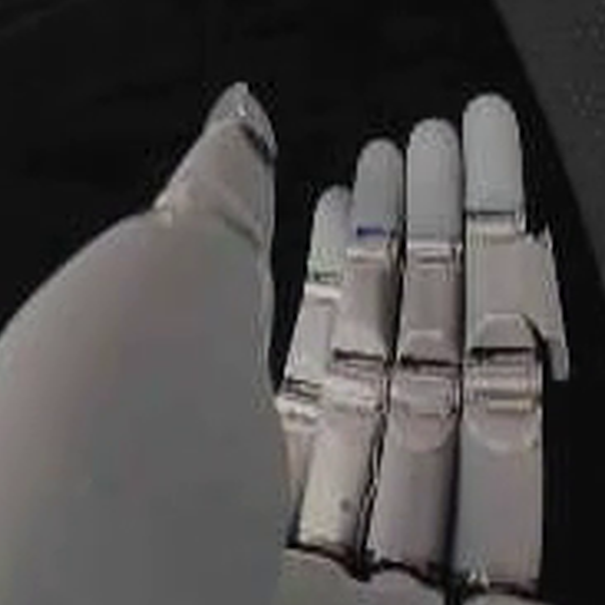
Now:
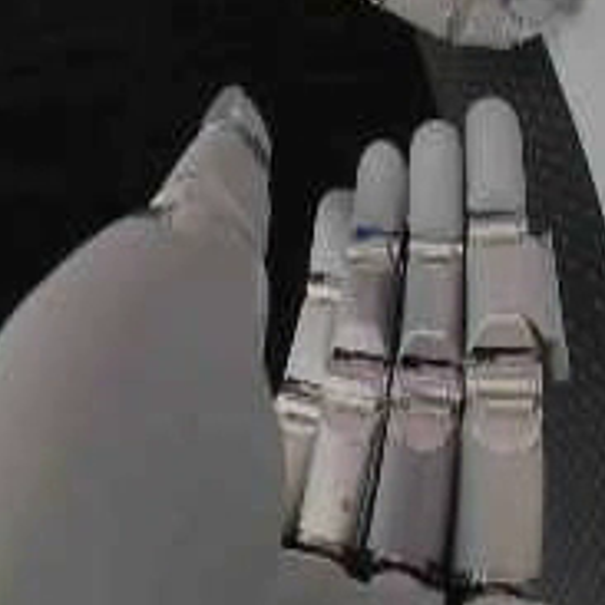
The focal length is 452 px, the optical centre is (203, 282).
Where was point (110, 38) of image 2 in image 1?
[180, 67]
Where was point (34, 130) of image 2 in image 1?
[114, 165]
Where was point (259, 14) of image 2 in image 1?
[324, 28]
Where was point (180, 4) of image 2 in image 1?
[245, 27]
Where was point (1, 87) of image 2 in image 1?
[76, 126]
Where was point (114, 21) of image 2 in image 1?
[182, 50]
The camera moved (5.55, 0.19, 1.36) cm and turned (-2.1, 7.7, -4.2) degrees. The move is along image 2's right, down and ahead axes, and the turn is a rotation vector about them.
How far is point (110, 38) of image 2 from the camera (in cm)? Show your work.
Match in image 1: (180, 67)
Lens distortion: too large to triangulate
Depth by eye ≈ 95.6 cm
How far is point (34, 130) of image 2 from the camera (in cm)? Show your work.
Match in image 1: (114, 165)
Lens distortion: too large to triangulate
Depth by eye ≈ 88.9 cm
